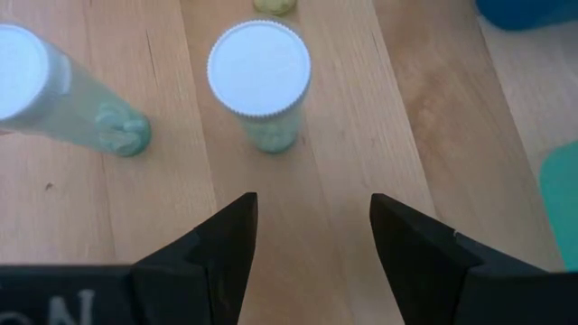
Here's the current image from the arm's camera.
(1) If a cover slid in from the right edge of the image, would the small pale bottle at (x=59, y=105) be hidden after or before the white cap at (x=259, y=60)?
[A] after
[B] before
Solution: [A]
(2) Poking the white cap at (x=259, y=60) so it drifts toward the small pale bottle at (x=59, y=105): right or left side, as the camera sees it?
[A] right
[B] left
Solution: [A]
